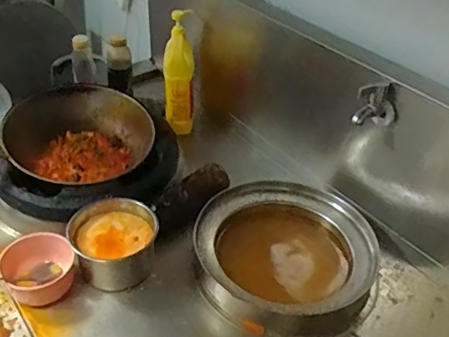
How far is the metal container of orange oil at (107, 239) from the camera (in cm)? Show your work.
Edges: (65, 231), (158, 231)
Physical size: about 16.5 cm
Size in pixels = 158 - 65 = 93 px
Focal length: about 520 px
Depth = focal length * physical size / size in pixels = 520 * 16.5 / 93 = 92.3 cm
